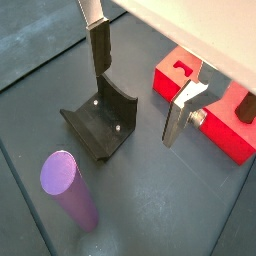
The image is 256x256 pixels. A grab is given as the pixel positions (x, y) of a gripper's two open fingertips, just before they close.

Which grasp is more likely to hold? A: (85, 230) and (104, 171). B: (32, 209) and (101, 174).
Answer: B

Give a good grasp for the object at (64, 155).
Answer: [[46, 212], [87, 164]]

